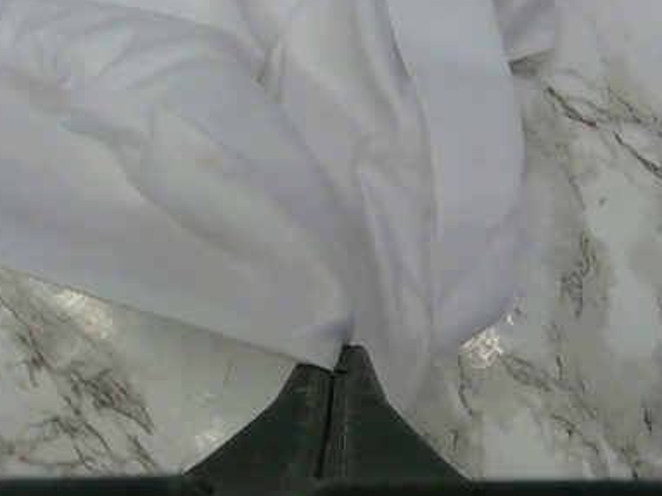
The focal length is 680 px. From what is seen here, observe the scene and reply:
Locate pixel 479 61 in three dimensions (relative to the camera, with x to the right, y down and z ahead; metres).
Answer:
(0.062, -0.078, 0.283)

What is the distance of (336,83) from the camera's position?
286mm

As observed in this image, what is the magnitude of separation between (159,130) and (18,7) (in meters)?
0.103

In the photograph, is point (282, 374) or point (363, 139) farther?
point (282, 374)

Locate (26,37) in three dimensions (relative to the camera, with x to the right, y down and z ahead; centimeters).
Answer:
(-12.6, -8.7, 28.9)

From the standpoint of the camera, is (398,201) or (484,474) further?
(484,474)

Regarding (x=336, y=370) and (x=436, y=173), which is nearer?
(x=336, y=370)

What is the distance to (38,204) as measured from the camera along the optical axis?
11.50 inches

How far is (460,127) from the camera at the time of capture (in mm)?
273

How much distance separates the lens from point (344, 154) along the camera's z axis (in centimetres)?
27.6

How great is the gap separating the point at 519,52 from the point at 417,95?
0.274 feet

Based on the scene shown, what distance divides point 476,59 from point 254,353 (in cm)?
17.4

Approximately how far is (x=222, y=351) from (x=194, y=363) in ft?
0.050

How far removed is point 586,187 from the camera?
0.335m

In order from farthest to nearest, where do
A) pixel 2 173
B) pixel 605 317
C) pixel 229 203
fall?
pixel 605 317 > pixel 2 173 > pixel 229 203

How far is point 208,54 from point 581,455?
260mm

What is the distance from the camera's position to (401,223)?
262 millimetres

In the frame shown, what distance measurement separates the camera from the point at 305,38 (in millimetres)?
297

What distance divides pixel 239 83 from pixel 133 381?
0.163 meters

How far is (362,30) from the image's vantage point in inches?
11.19

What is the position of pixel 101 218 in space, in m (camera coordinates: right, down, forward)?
(-0.093, -0.012, 0.281)

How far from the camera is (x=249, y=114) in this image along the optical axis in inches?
10.21

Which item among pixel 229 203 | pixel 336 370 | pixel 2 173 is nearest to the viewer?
pixel 336 370
